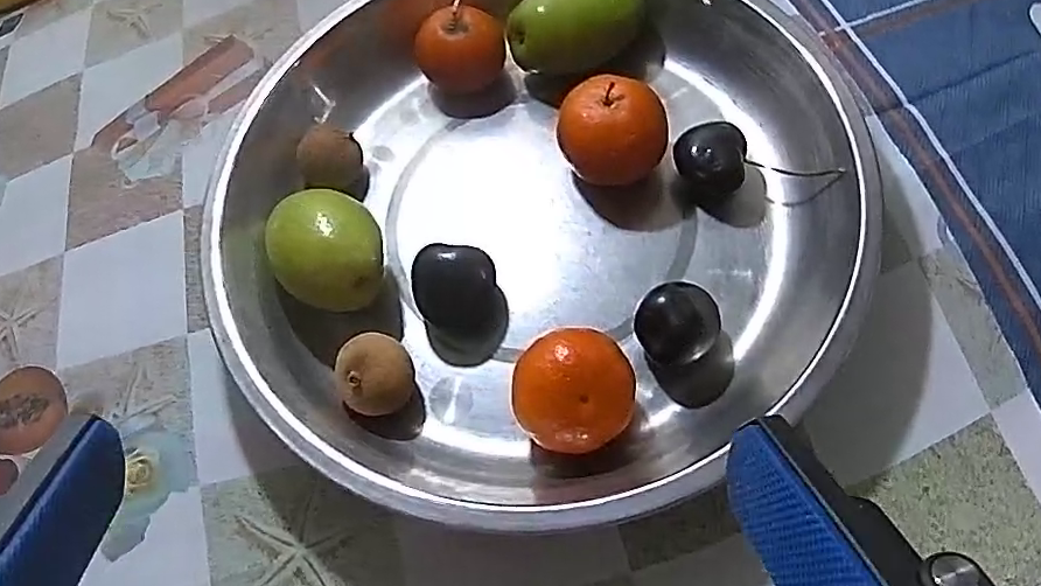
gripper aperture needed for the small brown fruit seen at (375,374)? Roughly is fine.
roughly 1 inch
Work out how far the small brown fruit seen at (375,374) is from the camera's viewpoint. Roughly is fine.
roughly 9 inches
